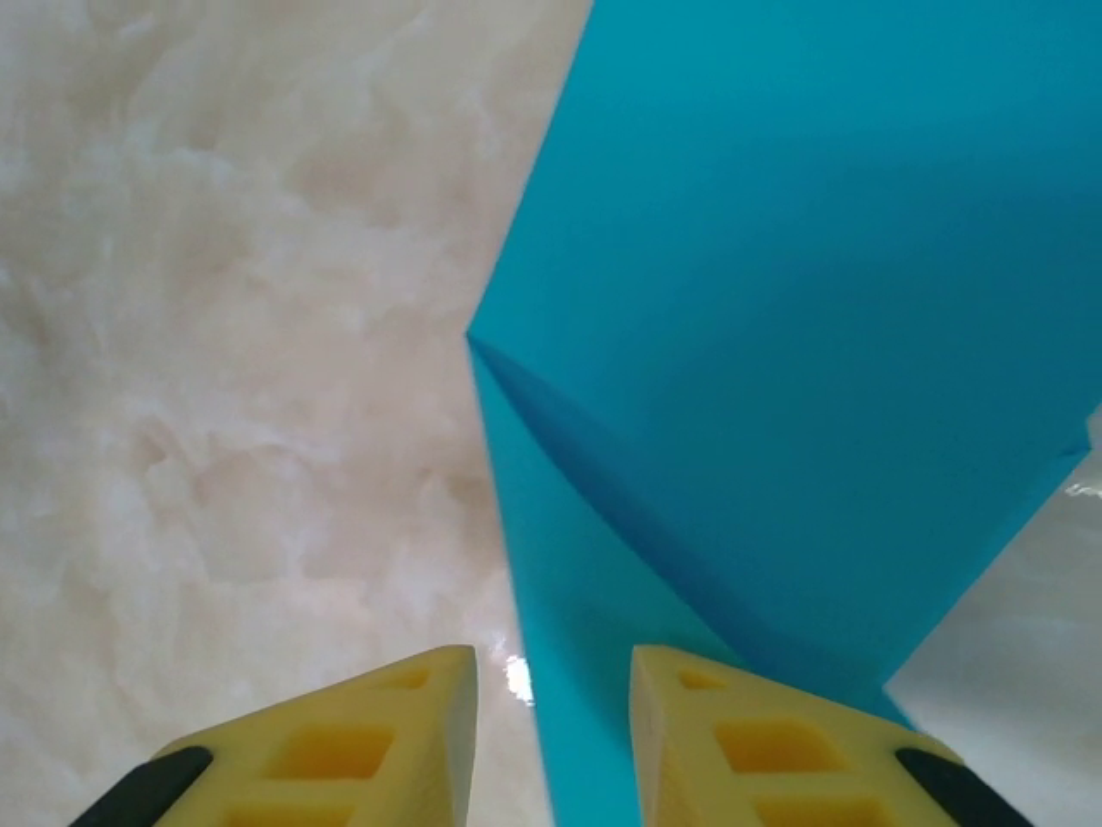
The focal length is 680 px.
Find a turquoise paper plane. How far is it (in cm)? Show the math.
Position in the image: (786, 331)
Endpoints: (484, 413), (1089, 413)
Span in the image = 1089 − 484 = 605 px
Actual span ≈ 9.8 cm
Distance from the camera = focal length × actual span ÷ span in the image = 680 × 9.8 ÷ 605 = 11.0 cm
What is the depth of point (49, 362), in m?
0.190
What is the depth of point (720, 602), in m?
0.114
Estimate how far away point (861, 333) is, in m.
0.105
